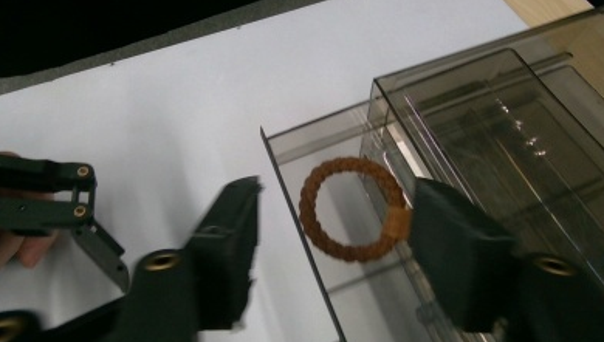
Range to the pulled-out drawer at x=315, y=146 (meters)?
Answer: 0.180m
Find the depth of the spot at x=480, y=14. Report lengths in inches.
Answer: 12.8in
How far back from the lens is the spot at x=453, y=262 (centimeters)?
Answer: 7.5cm
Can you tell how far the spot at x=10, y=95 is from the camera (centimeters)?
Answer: 30.9cm
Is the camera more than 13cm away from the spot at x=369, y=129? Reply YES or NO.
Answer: YES
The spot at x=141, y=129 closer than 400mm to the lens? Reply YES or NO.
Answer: YES
